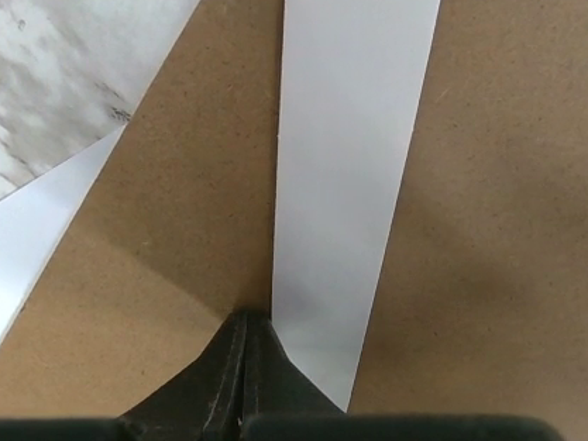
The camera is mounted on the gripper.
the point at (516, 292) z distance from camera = 13.5 cm.
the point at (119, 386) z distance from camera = 17.3 cm.
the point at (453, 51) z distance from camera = 9.8 cm.
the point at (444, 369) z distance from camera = 15.7 cm.
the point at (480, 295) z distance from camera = 13.7 cm.
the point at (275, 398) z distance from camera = 8.6 cm.
